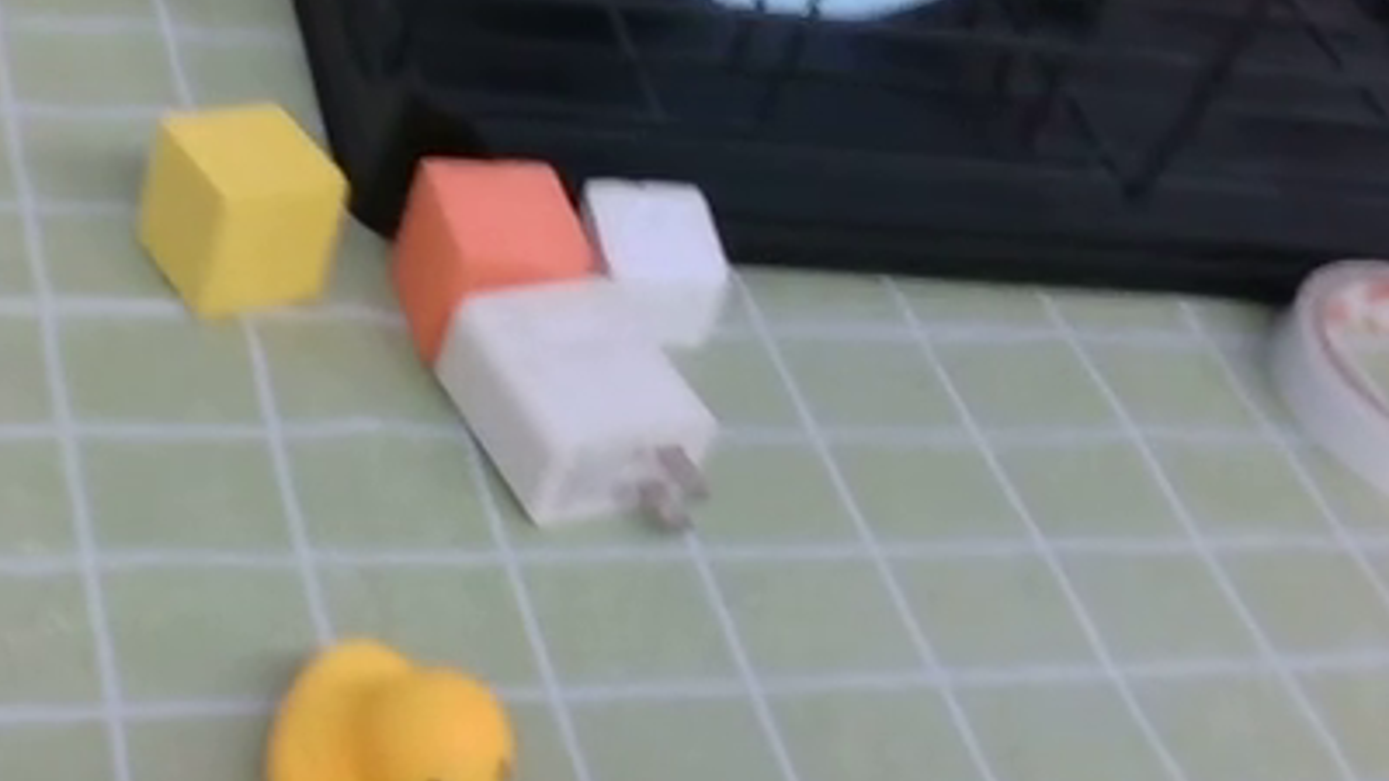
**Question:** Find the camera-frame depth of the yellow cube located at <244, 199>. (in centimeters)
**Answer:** about 48.4 centimeters

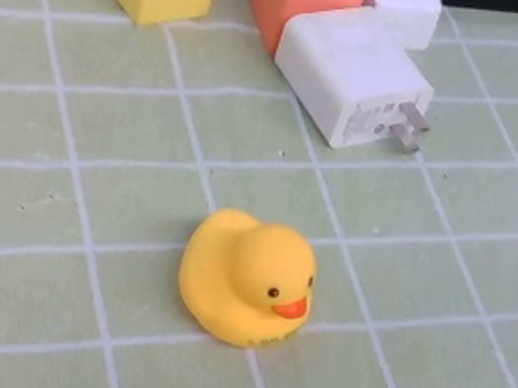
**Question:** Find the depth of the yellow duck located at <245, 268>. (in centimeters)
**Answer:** about 36.8 centimeters

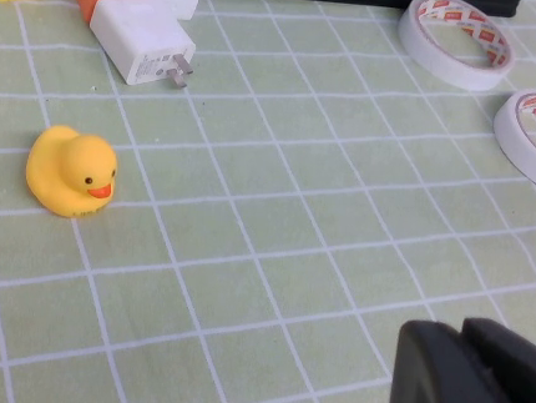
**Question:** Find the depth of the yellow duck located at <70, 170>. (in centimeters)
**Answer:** about 36.5 centimeters

